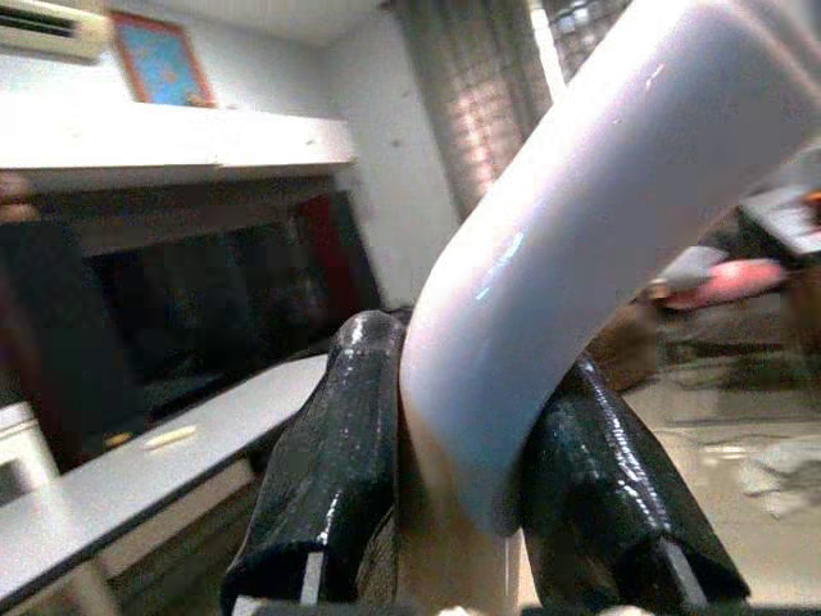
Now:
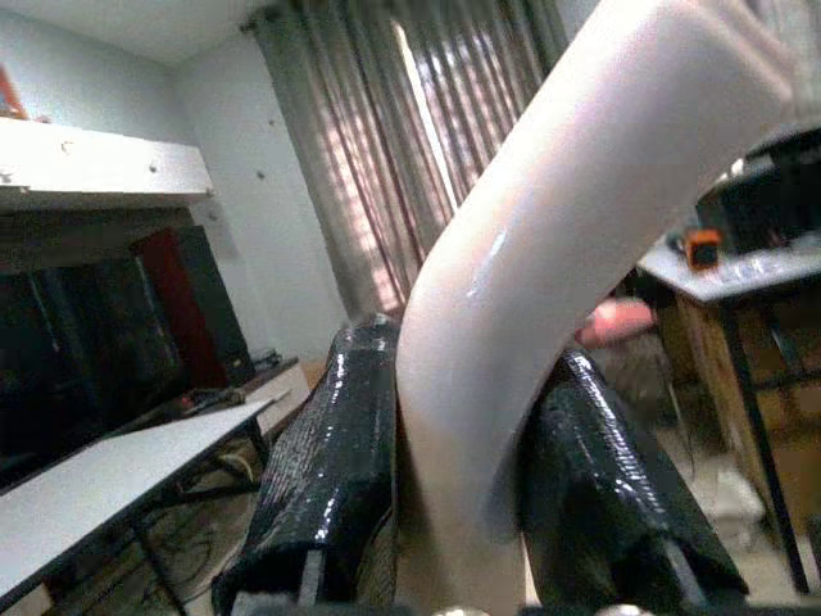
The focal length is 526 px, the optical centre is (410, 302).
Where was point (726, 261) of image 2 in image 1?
out of view
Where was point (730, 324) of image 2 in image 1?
out of view
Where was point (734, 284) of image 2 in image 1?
out of view
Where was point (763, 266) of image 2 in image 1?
out of view
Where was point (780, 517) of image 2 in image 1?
out of view
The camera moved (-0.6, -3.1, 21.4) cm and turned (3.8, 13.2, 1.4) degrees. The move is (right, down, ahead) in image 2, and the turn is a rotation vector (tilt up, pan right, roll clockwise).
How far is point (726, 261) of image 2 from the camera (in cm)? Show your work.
In image 1: out of view, so can't triangulate
Depth ≈ 112.6 cm
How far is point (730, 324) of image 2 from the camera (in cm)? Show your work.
In image 1: out of view, so can't triangulate
Depth ≈ 93.9 cm
